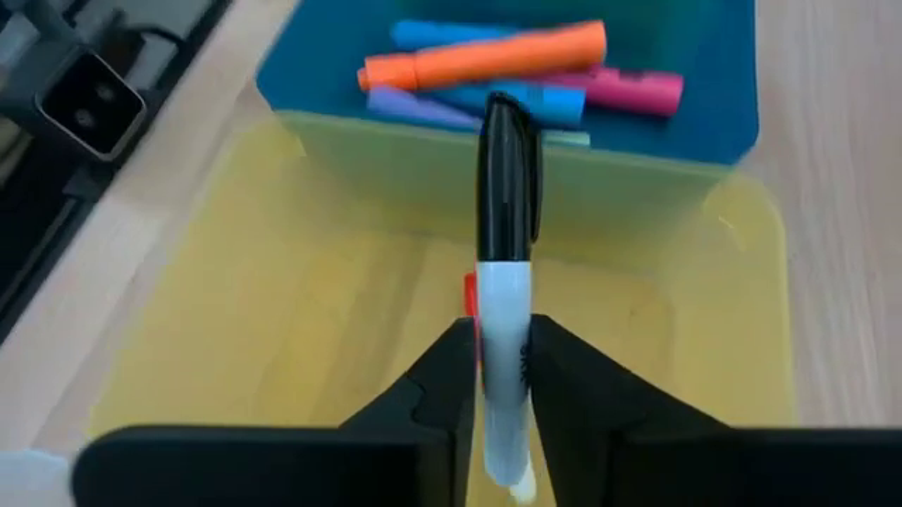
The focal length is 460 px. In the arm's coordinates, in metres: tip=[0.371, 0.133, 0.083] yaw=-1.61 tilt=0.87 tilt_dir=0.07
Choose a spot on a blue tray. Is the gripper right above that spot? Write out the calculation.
Blue tray: pixel (705, 120)
Going straight down, the gripper lands at: (497, 332)
Offset right in the image: about 0.092 m
Offset up in the image: about 0.110 m
Image right, in the arm's axes = (cos(yaw), sin(yaw)) = (cos(-1.61), sin(-1.61)) = (-0.039, -0.999)
Image up, in the arm's axes = (-sin(yaw), cos(yaw)) = (0.999, -0.039)
Move = offset right * image right + offset up * image up = 0.092 * (-0.039, -0.999) + 0.110 * (0.999, -0.039) = (0.106, -0.096) m
Goal = tip + move = (0.371, 0.133) + (0.106, -0.096) = (0.477, 0.037) m
Distance to move = sqrt(0.106^2 + (-0.096)^2) = 0.143 m
Lined up (within 0.02 m)? 0.143 >= 0.02, so no
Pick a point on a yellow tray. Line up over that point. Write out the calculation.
Yellow tray: pixel (254, 324)
Going straight down, the gripper lands at: (497, 332)
Offset right in the image: about -0.110 m
Offset up in the image: about 0.033 m
Image right, in the arm's axes = (cos(yaw), sin(yaw)) = (cos(-1.61), sin(-1.61)) = (-0.039, -0.999)
Image up, in the arm's axes = (-sin(yaw), cos(yaw)) = (0.999, -0.039)
Move = offset right * image right + offset up * image up = -0.110 * (-0.039, -0.999) + 0.033 * (0.999, -0.039) = (0.037, 0.109) m
Goal = tip + move = (0.371, 0.133) + (0.037, 0.109) = (0.408, 0.242) m
Distance to move = sqrt(0.037^2 + 0.109^2) = 0.115 m
Lined up already (within 0.02 m)? 0.115 >= 0.02, so no
